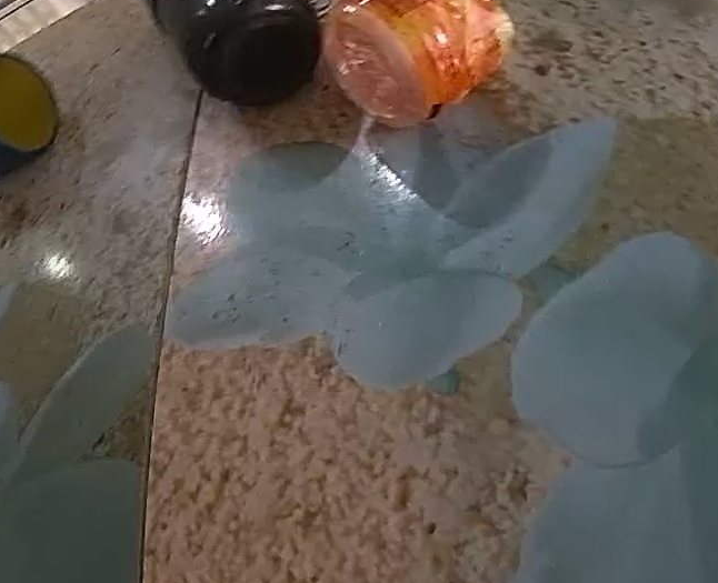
[request] Judging from the image, how far is the surface at (368,38) from the surface at (611,361)?
[reply] 16 cm
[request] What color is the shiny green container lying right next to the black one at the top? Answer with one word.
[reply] Orange
[request] the depth at the spot at pixel (389,526)?
[reply] 22 cm
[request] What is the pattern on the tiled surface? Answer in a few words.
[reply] Blue-grey petals on speckled brown
[request] closest to cam between the black cup at pixel (222,4) and the surface at (377,19)?
[reply] The surface at (377,19)
[request] Tell me the distance from the viewpoint to the orange cup at pixel (417,43).
[reply] 25 cm
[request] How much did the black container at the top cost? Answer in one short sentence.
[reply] The photo doesn't show what it cost, so I can't tell.
